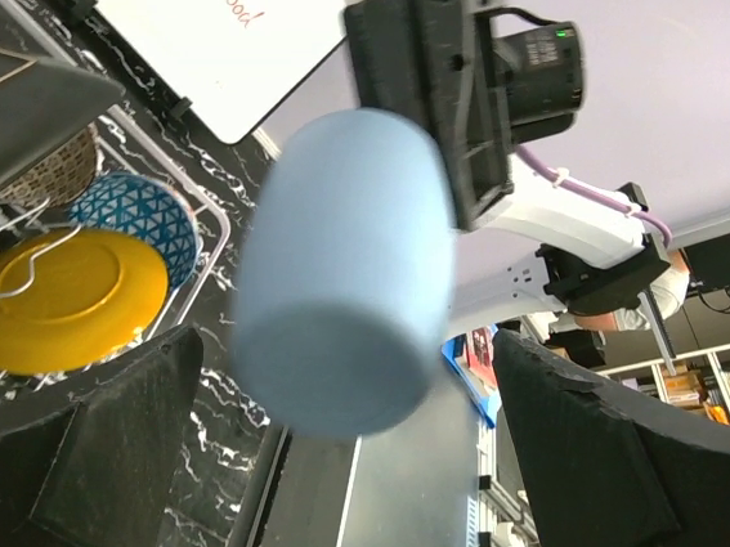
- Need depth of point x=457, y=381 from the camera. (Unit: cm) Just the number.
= 109.0
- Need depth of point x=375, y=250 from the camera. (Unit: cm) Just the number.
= 13.1
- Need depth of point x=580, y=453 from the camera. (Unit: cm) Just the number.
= 9.4
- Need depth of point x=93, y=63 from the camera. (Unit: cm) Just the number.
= 56.7
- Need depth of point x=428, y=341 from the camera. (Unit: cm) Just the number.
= 12.5
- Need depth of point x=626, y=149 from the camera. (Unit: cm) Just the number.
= 82.7
